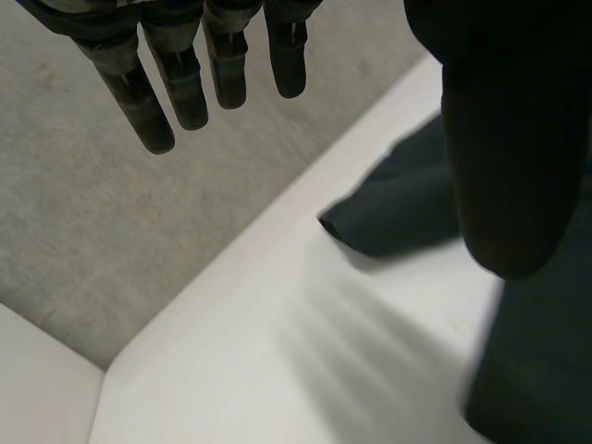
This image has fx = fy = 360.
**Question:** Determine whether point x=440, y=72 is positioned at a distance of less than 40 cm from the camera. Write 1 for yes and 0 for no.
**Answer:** 0

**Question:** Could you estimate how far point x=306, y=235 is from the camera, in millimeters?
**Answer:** 522

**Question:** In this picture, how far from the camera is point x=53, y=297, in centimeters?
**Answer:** 62.4

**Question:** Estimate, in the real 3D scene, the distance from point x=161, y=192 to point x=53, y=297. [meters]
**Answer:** 0.258

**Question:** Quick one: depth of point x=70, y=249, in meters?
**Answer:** 0.620

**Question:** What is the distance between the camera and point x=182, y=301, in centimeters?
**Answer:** 65.8

